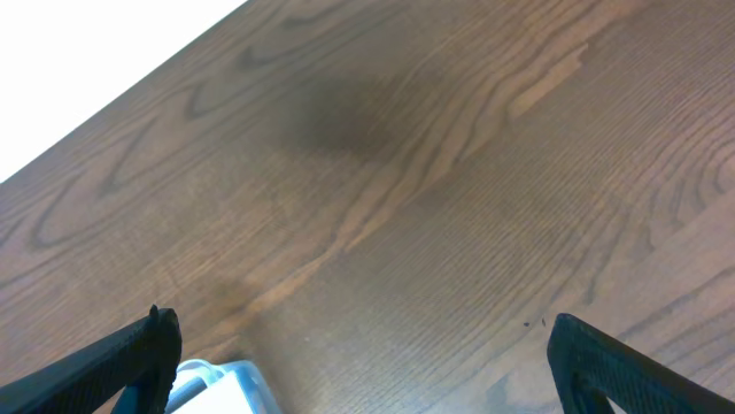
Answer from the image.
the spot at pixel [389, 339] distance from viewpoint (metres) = 0.356
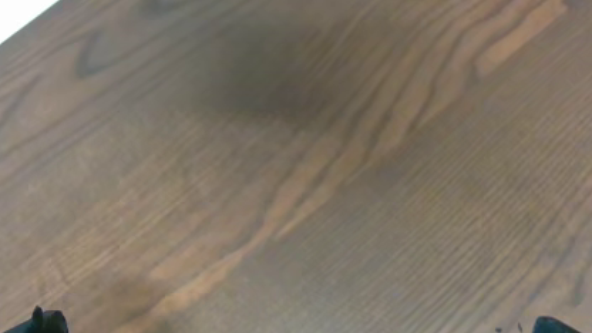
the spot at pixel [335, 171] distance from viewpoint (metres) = 0.391
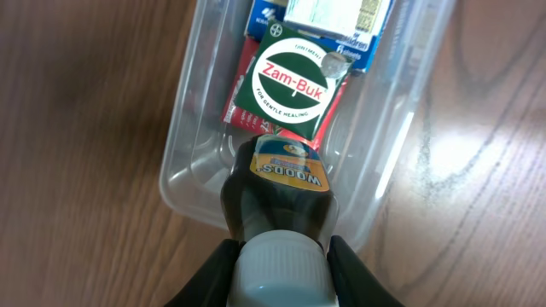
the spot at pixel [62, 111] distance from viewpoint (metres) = 0.273
